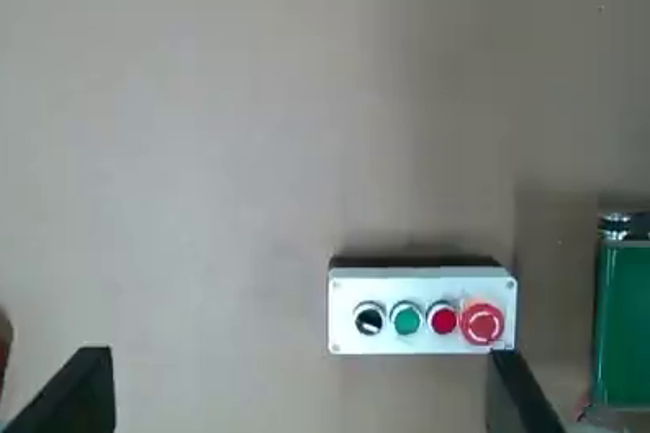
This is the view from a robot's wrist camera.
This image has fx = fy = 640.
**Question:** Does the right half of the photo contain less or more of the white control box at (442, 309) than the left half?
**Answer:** more

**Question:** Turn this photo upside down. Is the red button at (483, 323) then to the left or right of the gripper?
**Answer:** left

